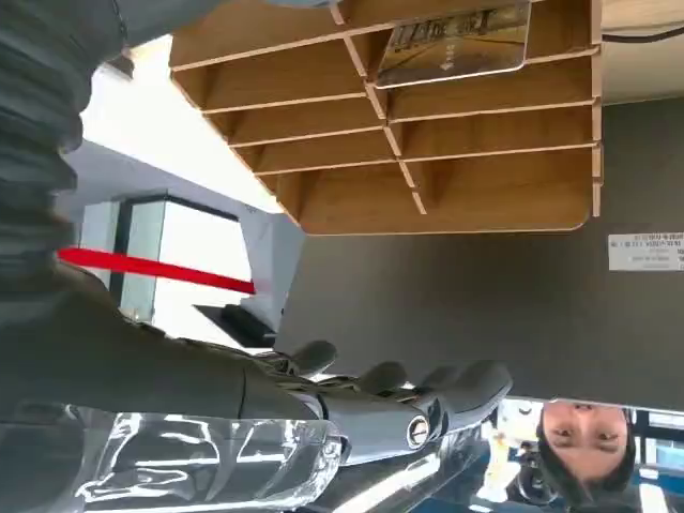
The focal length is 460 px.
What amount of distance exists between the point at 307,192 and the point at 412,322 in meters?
0.128

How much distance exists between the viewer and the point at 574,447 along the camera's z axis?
790 mm

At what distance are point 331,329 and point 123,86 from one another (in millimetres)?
282

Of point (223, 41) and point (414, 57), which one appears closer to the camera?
point (414, 57)

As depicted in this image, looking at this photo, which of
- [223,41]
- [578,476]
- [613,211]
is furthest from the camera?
[578,476]

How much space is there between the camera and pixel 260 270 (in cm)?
173.0

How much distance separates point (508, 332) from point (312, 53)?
22.3 centimetres

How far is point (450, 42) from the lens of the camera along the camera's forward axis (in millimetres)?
174

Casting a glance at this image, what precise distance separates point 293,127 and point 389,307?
0.169 m

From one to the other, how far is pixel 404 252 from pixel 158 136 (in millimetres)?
330

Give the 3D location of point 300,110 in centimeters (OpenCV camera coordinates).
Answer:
(-2.3, -8.3, 27.0)

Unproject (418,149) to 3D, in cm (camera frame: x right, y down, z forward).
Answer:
(4.3, -6.0, 25.6)

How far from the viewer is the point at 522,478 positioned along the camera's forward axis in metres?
1.979

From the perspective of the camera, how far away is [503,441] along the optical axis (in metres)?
1.938

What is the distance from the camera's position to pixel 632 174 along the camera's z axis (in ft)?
1.100

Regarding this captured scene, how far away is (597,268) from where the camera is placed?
314mm

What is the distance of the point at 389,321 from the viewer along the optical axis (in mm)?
367

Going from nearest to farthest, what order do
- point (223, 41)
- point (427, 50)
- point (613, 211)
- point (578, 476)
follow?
point (427, 50) → point (223, 41) → point (613, 211) → point (578, 476)

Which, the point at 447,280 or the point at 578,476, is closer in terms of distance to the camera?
the point at 447,280

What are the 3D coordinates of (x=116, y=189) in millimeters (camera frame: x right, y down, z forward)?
(-1655, -498, 3588)

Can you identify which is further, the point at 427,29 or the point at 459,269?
the point at 459,269

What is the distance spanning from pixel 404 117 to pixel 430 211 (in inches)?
3.09

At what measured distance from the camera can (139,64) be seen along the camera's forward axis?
0.386m
